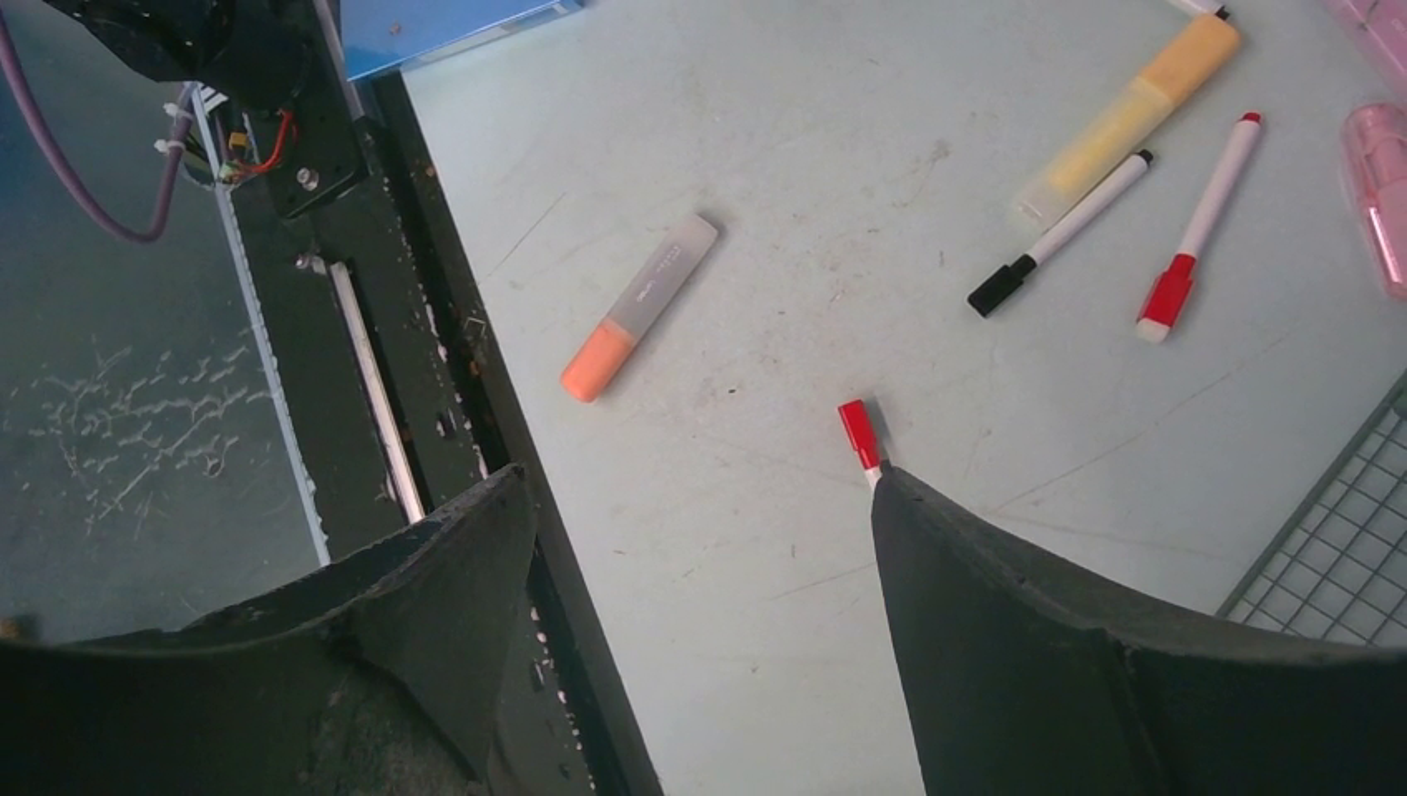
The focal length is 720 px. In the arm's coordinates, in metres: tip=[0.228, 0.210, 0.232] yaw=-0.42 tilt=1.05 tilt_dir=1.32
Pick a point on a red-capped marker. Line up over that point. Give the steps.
Red-capped marker: at (1170, 294)
Spot straight below the gripper: (826, 489)
Error right in the picture ≈ 0.156 m
Error up in the picture ≈ 0.086 m
Picture right, in the arm's axes = (cos(yaw), sin(yaw)) = (cos(-0.42), sin(-0.42)) = (0.913, -0.408)
Picture up, in the arm's axes = (-sin(yaw), cos(yaw)) = (0.408, 0.913)
Move = error right * picture right + error up * picture up = 0.156 * (0.913, -0.408) + 0.086 * (0.408, 0.913) = (0.178, 0.015) m
Target = tip + move = (0.228, 0.210) + (0.178, 0.015) = (0.406, 0.225) m
Distance to move = sqrt(0.178^2 + 0.015^2) = 0.179 m
Lined up to begin with (within 0.02 m)? 0.179 >= 0.02, so no
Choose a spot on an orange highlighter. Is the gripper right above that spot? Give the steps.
Orange highlighter: at (676, 257)
Spot straight below the gripper: (826, 489)
Error right in the picture ≈ -0.077 m
Error up in the picture ≈ 0.123 m
Picture right, in the arm's axes = (cos(yaw), sin(yaw)) = (cos(-0.42), sin(-0.42)) = (0.913, -0.408)
Picture up, in the arm's axes = (-sin(yaw), cos(yaw)) = (0.408, 0.913)
Move = error right * picture right + error up * picture up = -0.077 * (0.913, -0.408) + 0.123 * (0.408, 0.913) = (-0.020, 0.144) m
Target = tip + move = (0.228, 0.210) + (-0.020, 0.144) = (0.208, 0.354) m
Distance to move = sqrt((-0.020)^2 + 0.144^2) = 0.145 m
Lined up (within 0.02 m)? 0.145 >= 0.02, so no
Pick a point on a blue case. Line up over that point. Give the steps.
Blue case: at (397, 32)
Spot straight below the gripper: (826, 489)
Error right in the picture ≈ -0.263 m
Error up in the picture ≈ 0.287 m
Picture right, in the arm's axes = (cos(yaw), sin(yaw)) = (cos(-0.42), sin(-0.42)) = (0.913, -0.408)
Picture up, in the arm's axes = (-sin(yaw), cos(yaw)) = (0.408, 0.913)
Move = error right * picture right + error up * picture up = -0.263 * (0.913, -0.408) + 0.287 * (0.408, 0.913) = (-0.123, 0.369) m
Target = tip + move = (0.228, 0.210) + (-0.123, 0.369) = (0.105, 0.579) m
Distance to move = sqrt((-0.123)^2 + 0.369^2) = 0.389 m
Lined up to begin with (within 0.02 m)? 0.389 >= 0.02, so no
